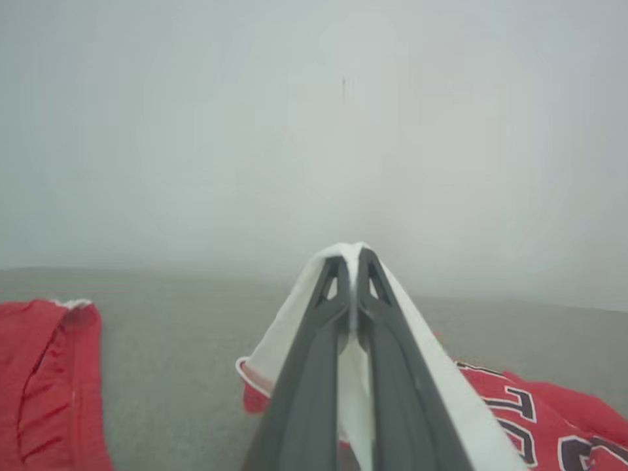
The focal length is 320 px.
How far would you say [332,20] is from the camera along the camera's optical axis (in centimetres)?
41.1

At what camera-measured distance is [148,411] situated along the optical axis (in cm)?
24.8

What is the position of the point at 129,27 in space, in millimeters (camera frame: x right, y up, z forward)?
(-219, 247, 389)

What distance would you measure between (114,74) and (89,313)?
0.29 meters

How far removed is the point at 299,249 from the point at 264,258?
0.06 m

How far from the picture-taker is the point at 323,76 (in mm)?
434

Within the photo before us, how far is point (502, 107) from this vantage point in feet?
1.56

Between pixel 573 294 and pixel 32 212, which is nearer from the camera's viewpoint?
pixel 32 212

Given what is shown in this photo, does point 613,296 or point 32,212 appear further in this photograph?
point 613,296

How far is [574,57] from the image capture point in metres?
0.46

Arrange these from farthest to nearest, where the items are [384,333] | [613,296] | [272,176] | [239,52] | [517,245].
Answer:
[613,296]
[517,245]
[272,176]
[239,52]
[384,333]

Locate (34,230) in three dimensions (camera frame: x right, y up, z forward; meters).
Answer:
(-0.390, 0.007, 0.458)

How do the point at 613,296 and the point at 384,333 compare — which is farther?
the point at 613,296

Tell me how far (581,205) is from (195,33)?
708mm

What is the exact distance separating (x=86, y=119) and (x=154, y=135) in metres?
0.08

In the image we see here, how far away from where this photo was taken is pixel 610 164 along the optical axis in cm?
53.9

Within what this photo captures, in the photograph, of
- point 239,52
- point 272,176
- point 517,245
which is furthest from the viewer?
point 517,245

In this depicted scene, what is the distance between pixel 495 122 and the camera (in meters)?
0.48

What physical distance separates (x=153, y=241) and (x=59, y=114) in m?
0.19

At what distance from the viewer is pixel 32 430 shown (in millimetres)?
212

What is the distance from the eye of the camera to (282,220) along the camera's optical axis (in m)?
0.50

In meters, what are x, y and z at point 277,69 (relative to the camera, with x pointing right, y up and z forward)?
(-0.047, 0.218, 0.424)

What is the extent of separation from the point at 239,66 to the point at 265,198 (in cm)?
17.6
